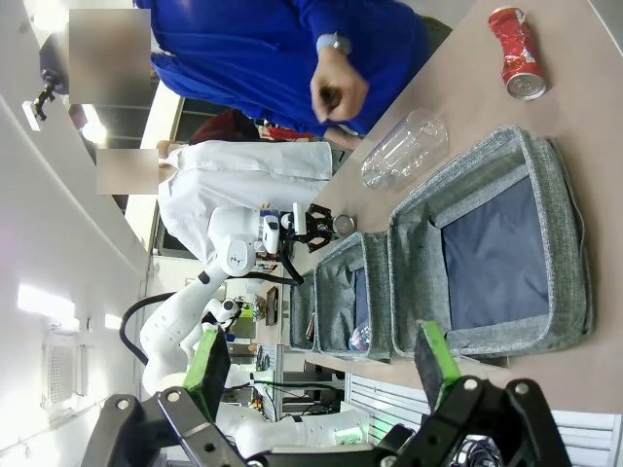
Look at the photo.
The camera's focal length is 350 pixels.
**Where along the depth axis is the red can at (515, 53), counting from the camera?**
336mm

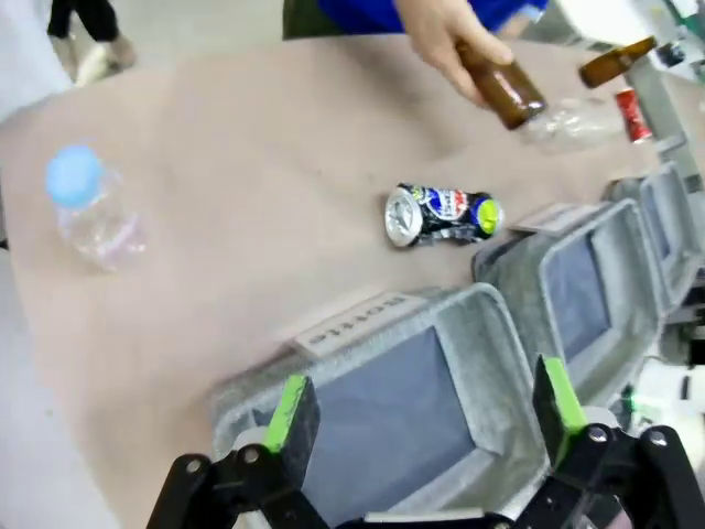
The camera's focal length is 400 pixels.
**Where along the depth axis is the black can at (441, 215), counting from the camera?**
405mm

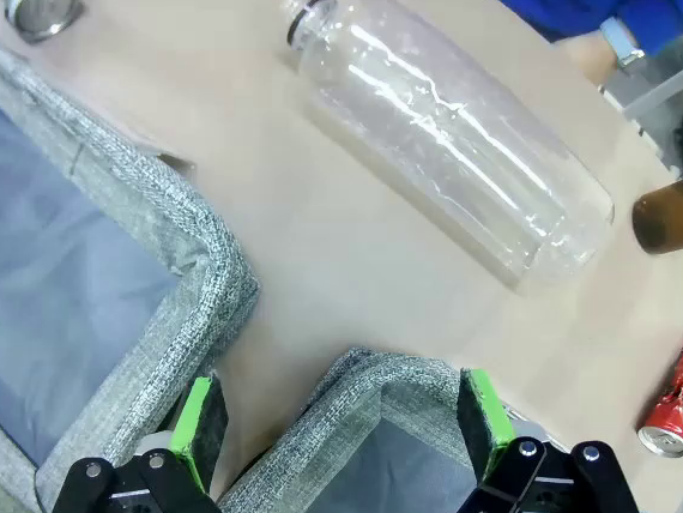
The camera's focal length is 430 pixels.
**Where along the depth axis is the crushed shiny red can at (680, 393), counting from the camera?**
265mm

